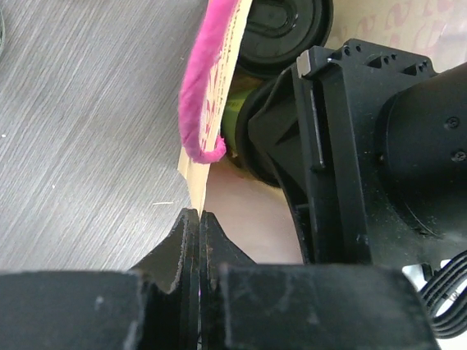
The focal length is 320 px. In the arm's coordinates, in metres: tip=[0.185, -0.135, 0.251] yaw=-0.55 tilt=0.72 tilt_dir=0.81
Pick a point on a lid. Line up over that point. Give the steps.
Lid: pixel (290, 11)
Where the gripper would land: (161, 156)
Gap right in the picture ≈ 0.087 m
Gap up in the picture ≈ 0.122 m
Picture right, in the arm's axes = (cos(yaw), sin(yaw)) = (cos(-0.55), sin(-0.55)) = (0.853, -0.523)
Picture up, in the arm's axes = (-sin(yaw), cos(yaw)) = (0.523, 0.853)
Move = gap right × picture right + gap up × picture up = 0.087 × (0.853, -0.523) + 0.122 × (0.523, 0.853) = (0.138, 0.059) m
New position = tip + move = (0.185, -0.135) + (0.138, 0.059) = (0.323, -0.076) m
Distance to move = √(0.138² + 0.059²) = 0.150 m
Already lined up (within 0.02 m)? 0.150 ≥ 0.02, so no
